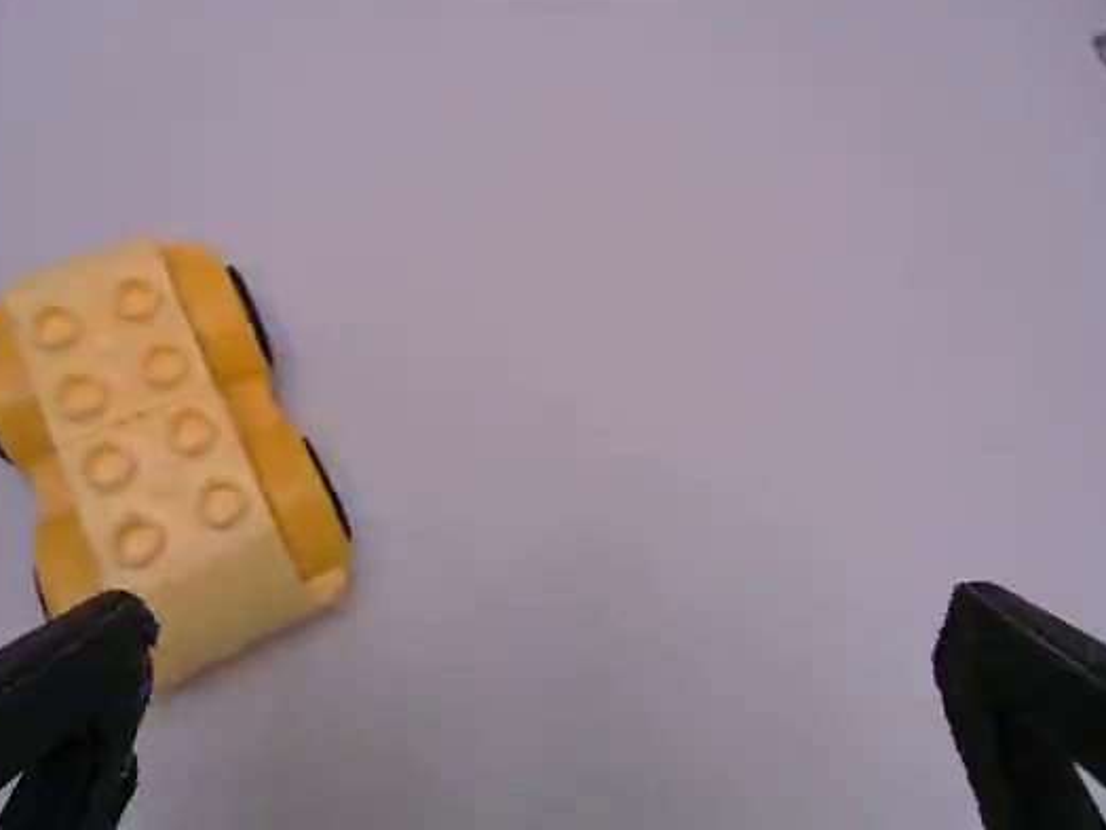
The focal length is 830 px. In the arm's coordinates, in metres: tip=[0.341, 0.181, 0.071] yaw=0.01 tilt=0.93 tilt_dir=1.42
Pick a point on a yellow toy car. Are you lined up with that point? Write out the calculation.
Yellow toy car: at (155, 448)
Where the gripper would land if lowered straight down: (458, 689)
Offset right in the picture: about -0.067 m
Offset up in the picture: about 0.042 m
Picture right, in the arm's axes = (cos(yaw), sin(yaw)) = (cos(0.01), sin(0.01)) = (1.000, 0.010)
Picture up, in the arm's axes = (-sin(yaw), cos(yaw)) = (-0.010, 1.000)
Move = offset right * picture right + offset up * picture up = -0.067 * (1.000, 0.010) + 0.042 * (-0.010, 1.000) = (-0.067, 0.041) m
Goal = tip + move = (0.341, 0.181) + (-0.067, 0.041) = (0.274, 0.222) m
Distance to move = sqrt((-0.067)^2 + 0.041^2) = 0.079 m
Lined up (within 0.02 m)? 0.079 >= 0.02, so no
